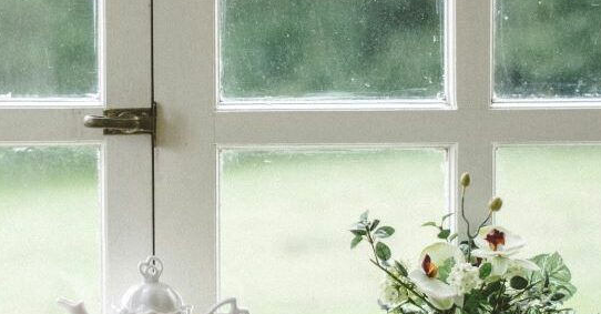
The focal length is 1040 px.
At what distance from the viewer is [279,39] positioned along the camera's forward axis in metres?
1.56

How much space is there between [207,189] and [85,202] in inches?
7.2

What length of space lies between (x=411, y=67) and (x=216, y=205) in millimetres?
359

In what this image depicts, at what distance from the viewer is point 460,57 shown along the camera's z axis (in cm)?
157

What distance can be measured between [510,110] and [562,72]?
11cm

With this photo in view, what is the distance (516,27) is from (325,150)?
1.11ft

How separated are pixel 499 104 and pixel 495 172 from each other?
100 mm

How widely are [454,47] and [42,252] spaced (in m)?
0.68

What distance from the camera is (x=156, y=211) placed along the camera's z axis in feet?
4.97

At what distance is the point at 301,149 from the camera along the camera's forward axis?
155 cm

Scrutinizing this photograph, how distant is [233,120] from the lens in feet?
5.02

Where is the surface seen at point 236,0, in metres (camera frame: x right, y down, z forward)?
(-0.09, -0.23, 1.55)

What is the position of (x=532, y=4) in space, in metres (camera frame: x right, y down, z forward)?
(0.34, -0.23, 1.61)

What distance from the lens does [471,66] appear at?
1.57 meters

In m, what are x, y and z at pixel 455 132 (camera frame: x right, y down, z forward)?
(0.23, -0.04, 1.57)

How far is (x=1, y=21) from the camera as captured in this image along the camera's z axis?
150cm

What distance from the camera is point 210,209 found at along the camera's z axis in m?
1.53

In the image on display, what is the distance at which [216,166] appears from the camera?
153 centimetres
